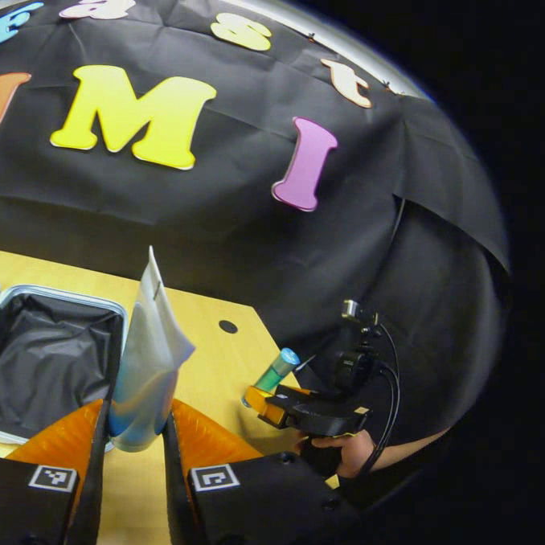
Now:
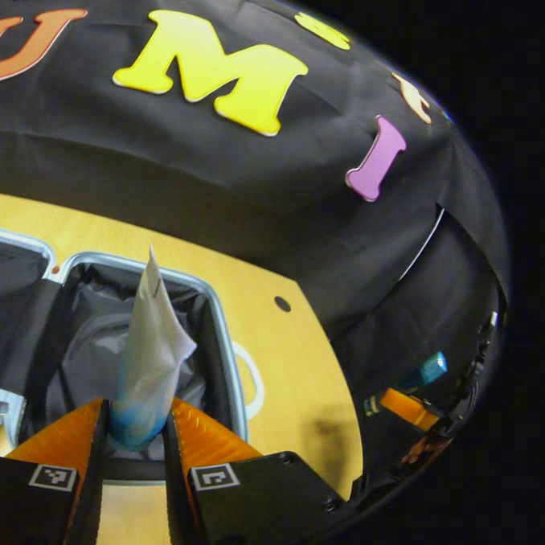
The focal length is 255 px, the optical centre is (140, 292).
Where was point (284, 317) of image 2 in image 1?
[229, 337]
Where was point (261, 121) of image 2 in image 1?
[176, 157]
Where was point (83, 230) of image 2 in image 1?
[39, 273]
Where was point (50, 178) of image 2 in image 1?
[13, 231]
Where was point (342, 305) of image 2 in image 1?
[305, 323]
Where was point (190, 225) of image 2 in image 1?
[132, 262]
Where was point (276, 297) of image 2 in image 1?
[222, 321]
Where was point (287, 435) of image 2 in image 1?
hidden
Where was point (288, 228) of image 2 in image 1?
[225, 253]
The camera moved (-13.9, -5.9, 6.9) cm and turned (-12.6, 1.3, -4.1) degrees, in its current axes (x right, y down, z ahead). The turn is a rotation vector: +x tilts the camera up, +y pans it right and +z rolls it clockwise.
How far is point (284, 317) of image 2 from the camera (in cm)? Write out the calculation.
In image 1: (229, 337)
Lens distortion: too large to triangulate
Depth by eye ≈ 50.7 cm
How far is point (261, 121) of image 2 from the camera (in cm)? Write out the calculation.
In image 1: (176, 157)
Lens distortion: too large to triangulate
Depth by eye ≈ 35.2 cm
